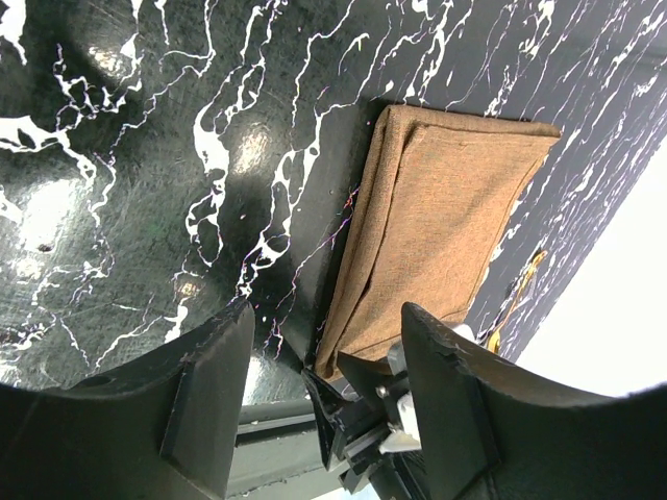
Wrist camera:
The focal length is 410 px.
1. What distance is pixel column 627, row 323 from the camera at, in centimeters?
74.5 cm, roughly.
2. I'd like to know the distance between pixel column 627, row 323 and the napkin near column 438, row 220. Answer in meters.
Straight line: 0.623 m.
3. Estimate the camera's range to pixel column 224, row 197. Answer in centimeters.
About 22.0 cm from the camera.
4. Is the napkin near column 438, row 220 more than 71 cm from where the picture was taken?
No
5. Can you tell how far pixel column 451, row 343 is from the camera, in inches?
3.9 in, roughly.
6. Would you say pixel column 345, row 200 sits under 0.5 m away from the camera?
Yes
